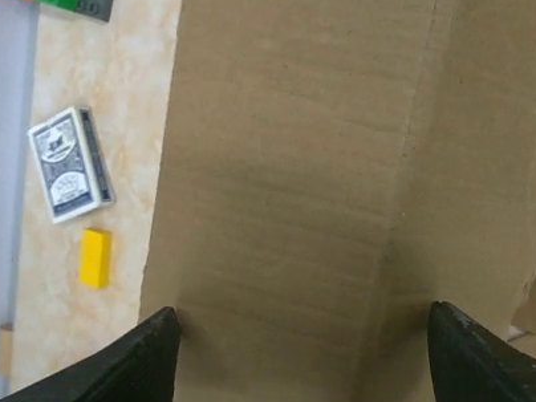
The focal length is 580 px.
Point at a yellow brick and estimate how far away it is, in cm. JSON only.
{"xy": [97, 239], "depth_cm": 50.6}
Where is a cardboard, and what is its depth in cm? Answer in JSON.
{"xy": [394, 47], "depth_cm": 11.9}
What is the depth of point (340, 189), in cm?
12.6
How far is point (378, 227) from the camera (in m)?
0.13
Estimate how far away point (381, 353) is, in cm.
13.5
